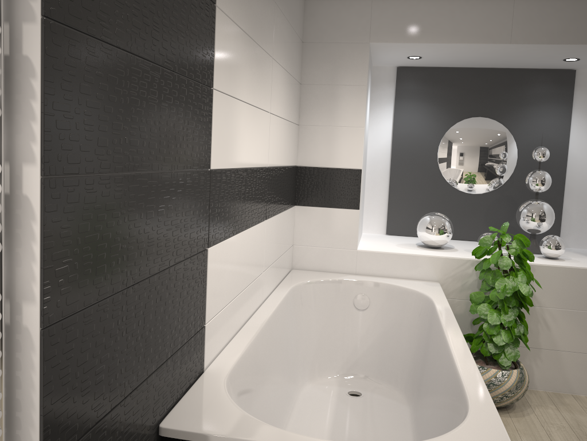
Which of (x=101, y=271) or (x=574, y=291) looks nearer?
(x=101, y=271)

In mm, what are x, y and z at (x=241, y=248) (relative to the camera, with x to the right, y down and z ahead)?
(-232, 199, 2243)

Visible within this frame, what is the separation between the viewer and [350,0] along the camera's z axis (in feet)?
11.1

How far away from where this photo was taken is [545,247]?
349 cm

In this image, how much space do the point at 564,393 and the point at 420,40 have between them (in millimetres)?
2505

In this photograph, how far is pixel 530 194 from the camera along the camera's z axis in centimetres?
406

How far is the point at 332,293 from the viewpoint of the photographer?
337 cm

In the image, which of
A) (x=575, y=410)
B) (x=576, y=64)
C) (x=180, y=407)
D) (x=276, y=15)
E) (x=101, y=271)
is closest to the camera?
(x=101, y=271)

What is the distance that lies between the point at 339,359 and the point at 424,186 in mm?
1636

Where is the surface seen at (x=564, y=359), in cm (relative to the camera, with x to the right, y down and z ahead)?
(178, 102, 333)

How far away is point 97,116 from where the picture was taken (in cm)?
107

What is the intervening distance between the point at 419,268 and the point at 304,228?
32.8 inches

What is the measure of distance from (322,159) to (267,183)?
917 millimetres

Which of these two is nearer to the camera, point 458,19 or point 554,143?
point 458,19

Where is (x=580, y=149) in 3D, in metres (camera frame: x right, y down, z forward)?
(2.26, -0.42, 3.99)

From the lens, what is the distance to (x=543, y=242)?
352cm

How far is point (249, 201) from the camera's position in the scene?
7.67ft

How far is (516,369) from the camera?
9.94 ft

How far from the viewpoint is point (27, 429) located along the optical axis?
957 mm

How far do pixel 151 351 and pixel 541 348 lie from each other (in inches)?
113

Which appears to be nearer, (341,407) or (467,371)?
(467,371)

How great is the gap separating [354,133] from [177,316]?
2198 mm

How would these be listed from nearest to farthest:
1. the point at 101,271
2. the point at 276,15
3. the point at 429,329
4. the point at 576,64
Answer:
1. the point at 101,271
2. the point at 276,15
3. the point at 429,329
4. the point at 576,64
